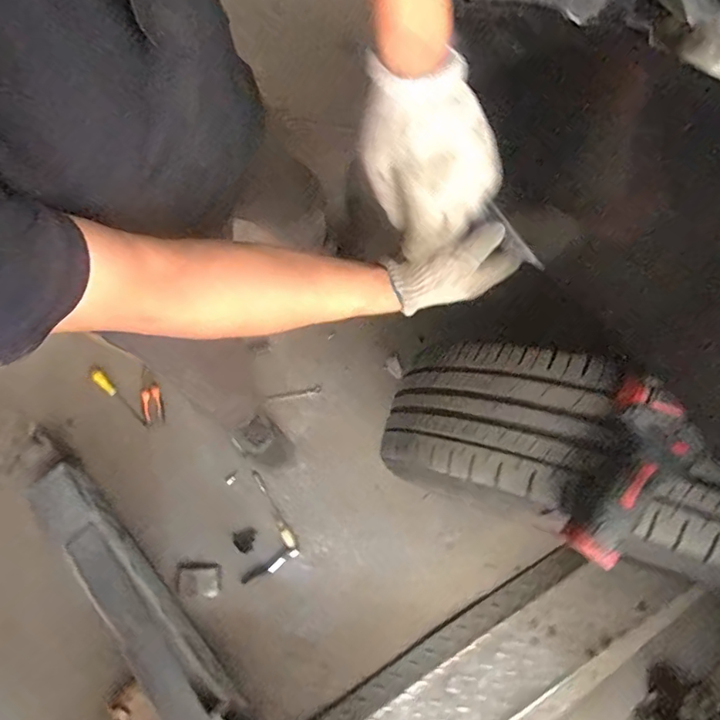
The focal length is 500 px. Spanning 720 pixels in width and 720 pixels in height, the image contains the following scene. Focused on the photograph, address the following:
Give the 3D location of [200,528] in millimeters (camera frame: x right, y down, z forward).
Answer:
(-377, 399, 1186)

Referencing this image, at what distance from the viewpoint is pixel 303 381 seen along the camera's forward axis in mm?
1304

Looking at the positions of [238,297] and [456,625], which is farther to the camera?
[456,625]

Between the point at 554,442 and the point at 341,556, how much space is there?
30.21 inches

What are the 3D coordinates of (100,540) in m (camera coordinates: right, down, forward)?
(-0.545, 0.380, 1.052)

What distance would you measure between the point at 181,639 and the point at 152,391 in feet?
1.87

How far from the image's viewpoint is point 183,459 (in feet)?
4.10

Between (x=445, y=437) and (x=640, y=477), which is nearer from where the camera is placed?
(x=640, y=477)

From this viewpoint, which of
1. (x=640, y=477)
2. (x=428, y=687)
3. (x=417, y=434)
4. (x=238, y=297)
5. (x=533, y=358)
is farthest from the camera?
(x=428, y=687)

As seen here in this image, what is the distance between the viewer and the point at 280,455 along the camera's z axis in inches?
47.41

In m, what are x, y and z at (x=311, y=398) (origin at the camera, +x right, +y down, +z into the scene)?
(-0.125, 0.100, 1.283)

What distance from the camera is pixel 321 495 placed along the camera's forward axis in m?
1.21

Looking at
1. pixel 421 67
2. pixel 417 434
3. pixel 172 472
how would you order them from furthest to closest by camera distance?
pixel 172 472 → pixel 417 434 → pixel 421 67

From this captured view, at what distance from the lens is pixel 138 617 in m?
0.98

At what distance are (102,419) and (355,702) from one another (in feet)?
2.86

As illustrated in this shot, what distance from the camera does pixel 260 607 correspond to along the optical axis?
1.11m

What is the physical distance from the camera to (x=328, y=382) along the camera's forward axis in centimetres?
130.9

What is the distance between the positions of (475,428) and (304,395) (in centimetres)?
72.5

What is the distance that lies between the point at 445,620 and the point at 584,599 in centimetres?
31.5

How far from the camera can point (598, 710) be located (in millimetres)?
1089

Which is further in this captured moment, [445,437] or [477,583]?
[477,583]

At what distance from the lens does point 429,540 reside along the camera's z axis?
3.977ft

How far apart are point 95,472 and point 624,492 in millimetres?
1115
